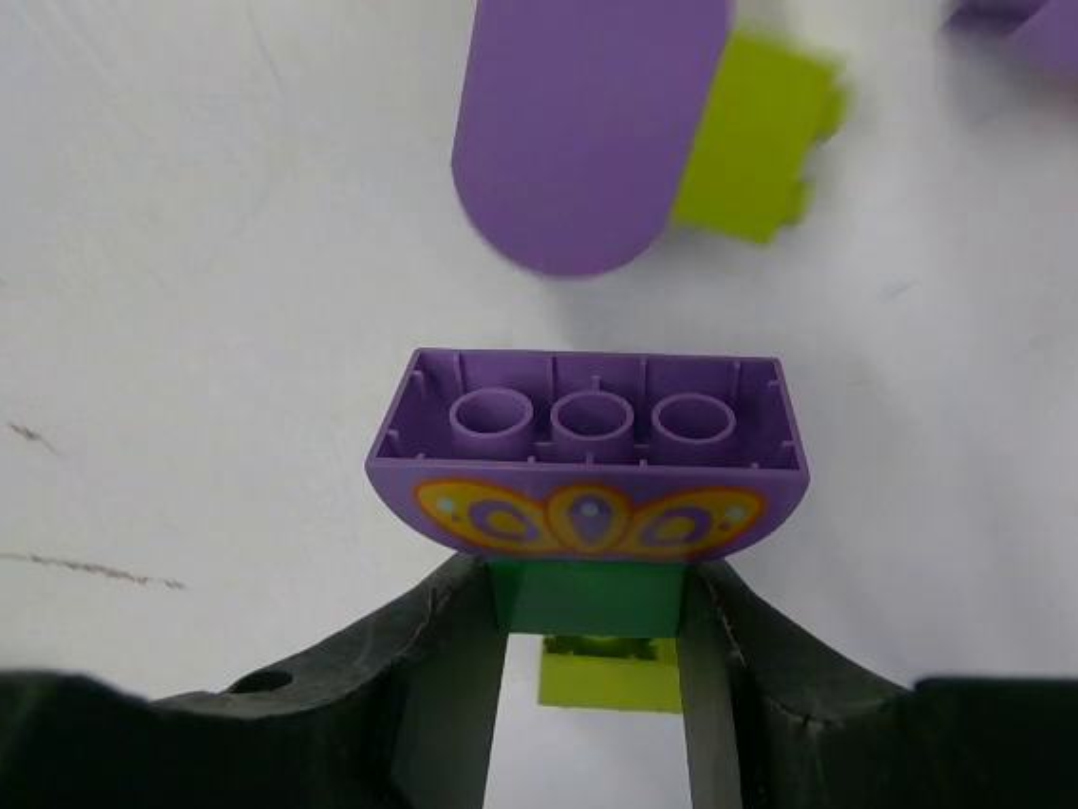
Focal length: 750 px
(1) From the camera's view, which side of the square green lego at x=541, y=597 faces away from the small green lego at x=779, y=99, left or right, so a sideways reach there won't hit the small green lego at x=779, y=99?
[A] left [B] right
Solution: A
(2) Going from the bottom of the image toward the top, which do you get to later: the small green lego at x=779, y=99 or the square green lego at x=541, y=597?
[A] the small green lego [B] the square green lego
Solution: A
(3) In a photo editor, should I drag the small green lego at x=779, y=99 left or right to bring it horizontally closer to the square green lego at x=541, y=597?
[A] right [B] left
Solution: B
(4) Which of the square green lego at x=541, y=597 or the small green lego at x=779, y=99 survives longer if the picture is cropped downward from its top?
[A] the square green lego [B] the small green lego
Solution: A
